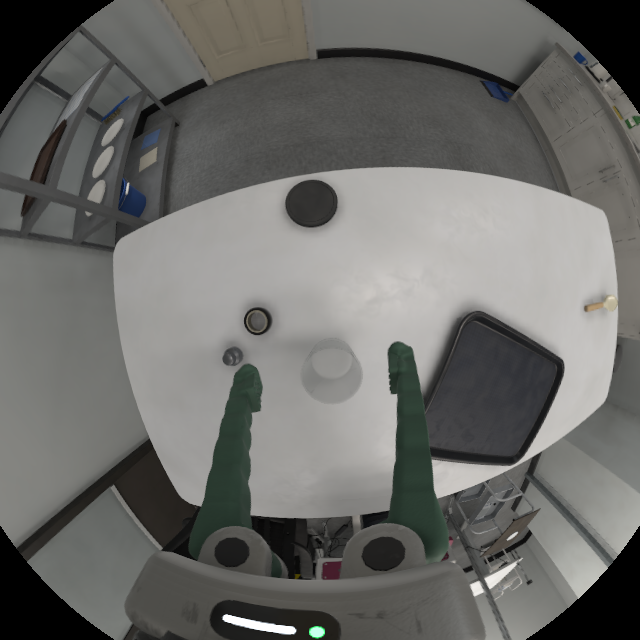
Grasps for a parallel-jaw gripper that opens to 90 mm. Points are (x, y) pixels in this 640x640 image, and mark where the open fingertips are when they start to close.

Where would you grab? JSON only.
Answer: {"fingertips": [[254, 301], [265, 339]]}

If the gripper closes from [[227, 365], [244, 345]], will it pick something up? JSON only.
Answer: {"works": true}

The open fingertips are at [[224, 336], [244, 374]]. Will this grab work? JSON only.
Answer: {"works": true}

